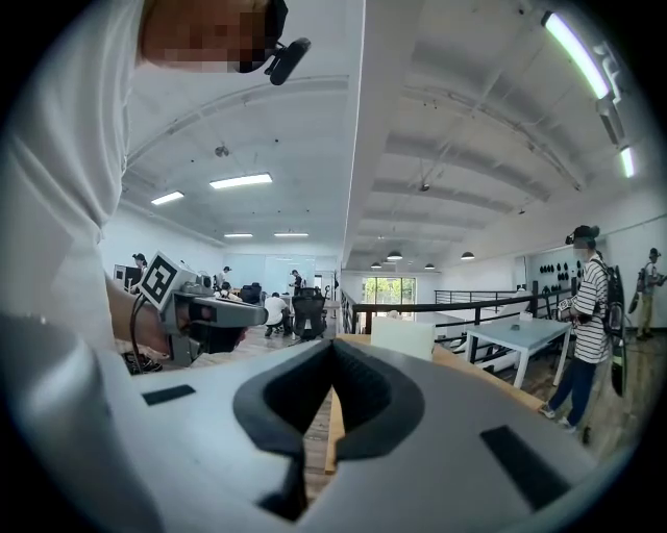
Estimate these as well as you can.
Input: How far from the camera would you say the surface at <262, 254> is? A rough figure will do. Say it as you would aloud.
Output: six hundred one centimetres
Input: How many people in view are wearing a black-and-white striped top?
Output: One
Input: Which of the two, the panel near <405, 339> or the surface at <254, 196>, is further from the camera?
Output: the surface at <254, 196>
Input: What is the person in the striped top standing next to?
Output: A white table
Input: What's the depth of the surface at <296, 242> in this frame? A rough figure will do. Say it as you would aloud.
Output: six hundred fifteen centimetres
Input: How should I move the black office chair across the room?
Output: Hold it by the backrest and roll it slowly, keeping clear of the people nearby.
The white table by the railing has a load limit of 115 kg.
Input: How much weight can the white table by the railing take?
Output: It can take up to 115 kg.
